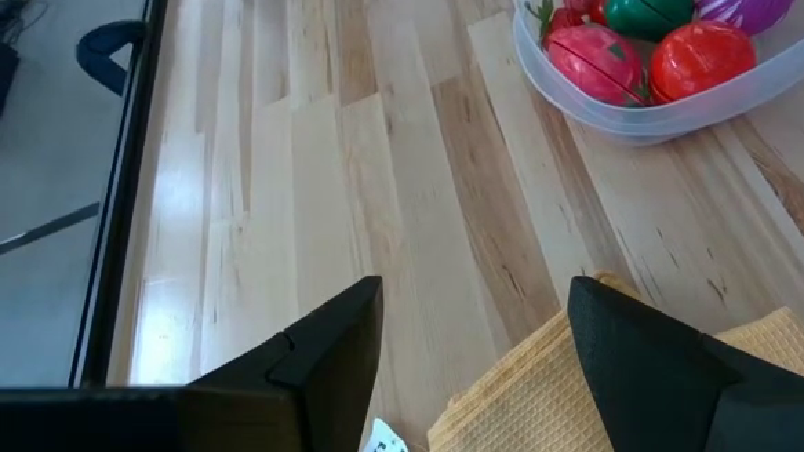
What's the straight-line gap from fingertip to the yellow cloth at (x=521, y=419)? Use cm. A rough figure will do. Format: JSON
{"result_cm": 13}
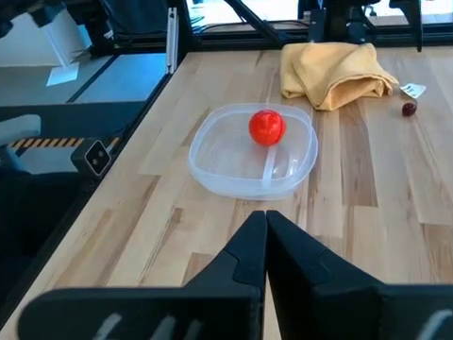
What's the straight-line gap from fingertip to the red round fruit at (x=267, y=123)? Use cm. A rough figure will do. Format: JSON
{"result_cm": 36}
